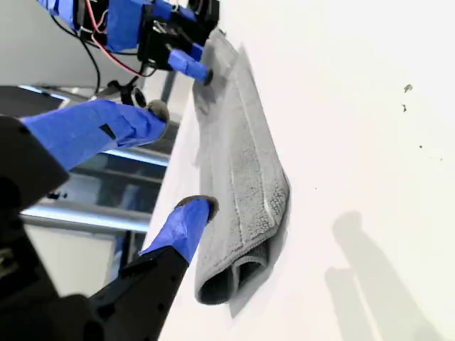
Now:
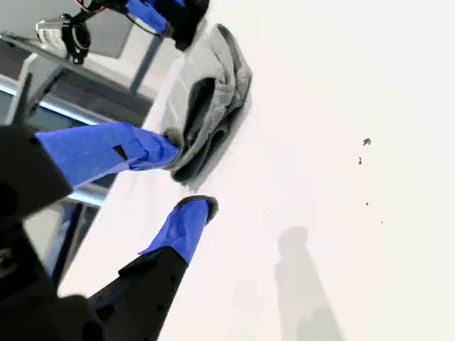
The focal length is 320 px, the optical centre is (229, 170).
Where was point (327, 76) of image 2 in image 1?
[369, 49]
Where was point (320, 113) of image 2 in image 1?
[370, 86]
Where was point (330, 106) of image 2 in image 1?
[379, 76]
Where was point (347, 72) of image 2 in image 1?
[391, 40]
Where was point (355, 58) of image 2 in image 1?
[397, 24]
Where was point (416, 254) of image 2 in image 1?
out of view
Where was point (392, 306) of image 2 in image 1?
out of view
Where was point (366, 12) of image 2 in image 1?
out of view
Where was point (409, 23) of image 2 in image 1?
out of view
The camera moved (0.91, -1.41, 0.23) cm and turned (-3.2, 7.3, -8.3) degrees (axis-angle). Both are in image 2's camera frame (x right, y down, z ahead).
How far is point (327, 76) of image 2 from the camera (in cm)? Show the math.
Same point in image 1: (369, 49)
Lens distortion: small
Without the rotation = (369, 49) rotated by (3.2, -7.3, 8.3) degrees = (342, 53)
Shift in y = 53 − 76 = -23 px
Pixels from centre = 53 − 170 = -117 px
Depth = (focal length × move down − pixels from centre × move ahead) / shift = (320 × (-1.41) − (-117) × 0.23) / (-23) = (-451.2 − (-26.91)) / (-23) = -424.29 / (-23) = 18.4 cm
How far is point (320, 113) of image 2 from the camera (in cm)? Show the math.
Same point in image 1: (370, 86)
Lens distortion: small
Without the rotation = (370, 86) rotated by (3.2, -7.3, 8.3) degrees = (337, 89)
Shift in y = 89 − 113 = -24 px
Pixels from centre = 89 − 170 = -81 px
Depth = (focal length × move down − pixels from centre × move ahead) / shift = (320 × (-1.41) − (-81) × 0.23) / (-24) = (-451.2 − (-18.63)) / (-24) = -432.57 / (-24) = 18.0 cm
